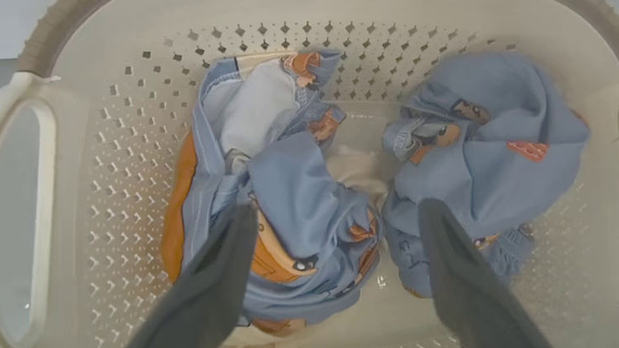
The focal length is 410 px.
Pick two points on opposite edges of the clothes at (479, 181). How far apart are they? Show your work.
Real span ~ 10.0 cm
Endpoints: (390, 124), (534, 217)
Span in pixels = sqrt((534 - 390)**2 + (217 - 124)**2) = 171 px
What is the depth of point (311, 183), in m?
0.180
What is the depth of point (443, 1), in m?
0.211
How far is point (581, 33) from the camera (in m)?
0.204
